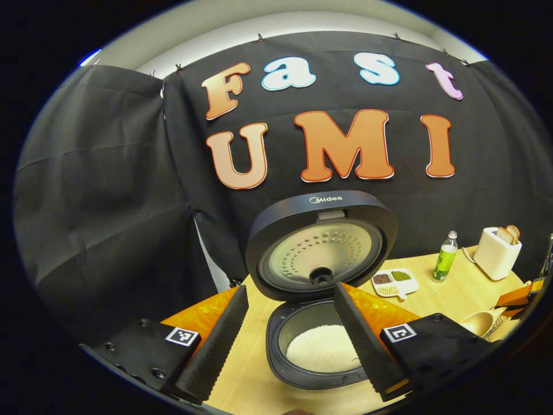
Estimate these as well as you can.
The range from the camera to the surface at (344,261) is 29.2 cm.
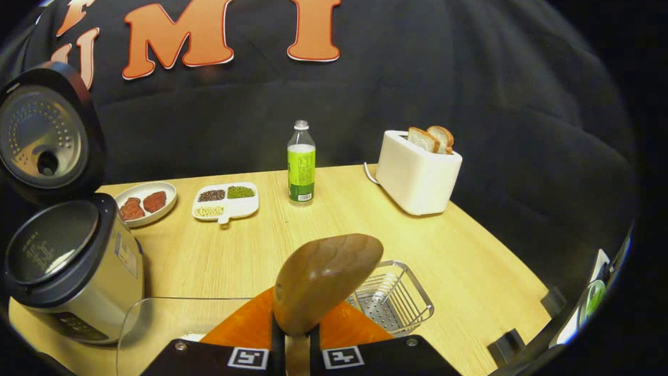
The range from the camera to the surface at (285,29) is 48.1 cm.
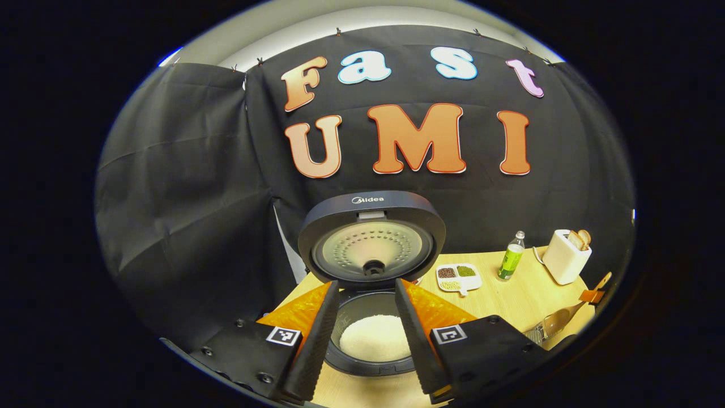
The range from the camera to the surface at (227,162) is 69.3 cm.
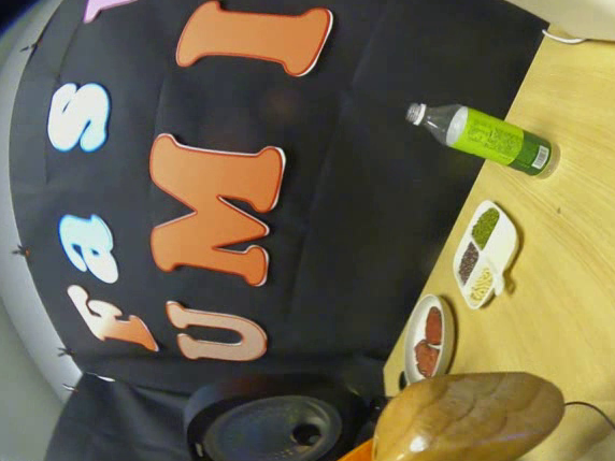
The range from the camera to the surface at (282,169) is 66.0 cm.
